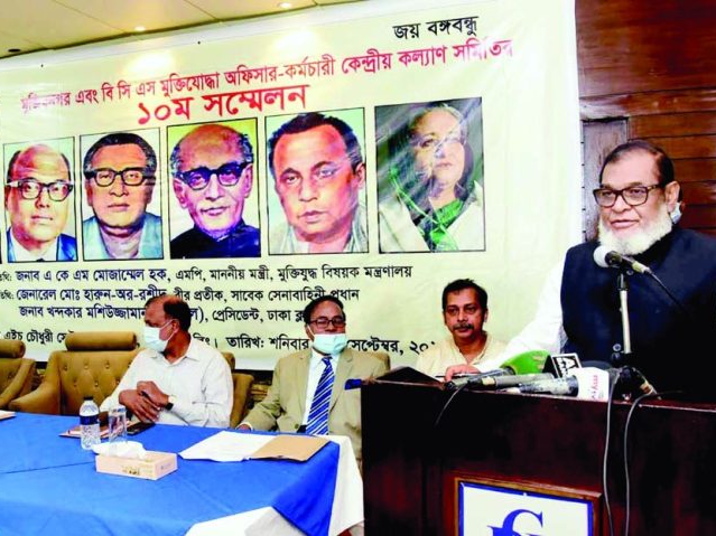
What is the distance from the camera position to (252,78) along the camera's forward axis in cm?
389

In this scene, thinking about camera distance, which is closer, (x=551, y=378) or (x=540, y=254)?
(x=551, y=378)

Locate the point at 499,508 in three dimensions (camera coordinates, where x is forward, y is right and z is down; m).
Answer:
(1.40, 0.28, 0.48)

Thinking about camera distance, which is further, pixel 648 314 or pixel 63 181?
pixel 63 181

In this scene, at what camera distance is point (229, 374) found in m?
3.28

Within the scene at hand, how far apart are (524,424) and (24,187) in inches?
155

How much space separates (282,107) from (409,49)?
2.48 ft

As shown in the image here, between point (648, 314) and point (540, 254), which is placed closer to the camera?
point (648, 314)

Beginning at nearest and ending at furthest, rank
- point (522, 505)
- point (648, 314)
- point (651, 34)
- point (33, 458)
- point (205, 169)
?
1. point (522, 505)
2. point (648, 314)
3. point (33, 458)
4. point (651, 34)
5. point (205, 169)

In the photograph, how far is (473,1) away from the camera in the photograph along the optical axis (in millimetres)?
3512

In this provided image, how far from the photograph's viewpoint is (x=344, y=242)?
3.77m

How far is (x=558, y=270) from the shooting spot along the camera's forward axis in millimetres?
2113

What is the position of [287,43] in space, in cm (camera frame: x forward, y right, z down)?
(382, -39, -125)

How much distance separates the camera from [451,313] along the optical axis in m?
3.28

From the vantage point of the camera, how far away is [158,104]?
4060mm

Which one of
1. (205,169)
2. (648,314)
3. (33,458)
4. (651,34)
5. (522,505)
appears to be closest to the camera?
(522,505)

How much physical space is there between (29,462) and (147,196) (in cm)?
217

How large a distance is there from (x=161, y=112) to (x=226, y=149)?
1.62 feet

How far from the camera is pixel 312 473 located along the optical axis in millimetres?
2113

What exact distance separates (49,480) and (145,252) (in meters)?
2.24

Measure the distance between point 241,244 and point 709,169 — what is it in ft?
7.80

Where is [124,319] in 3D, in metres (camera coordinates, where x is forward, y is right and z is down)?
(4.24, -1.46, 0.32)

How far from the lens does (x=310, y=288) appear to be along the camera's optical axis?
3.83 meters
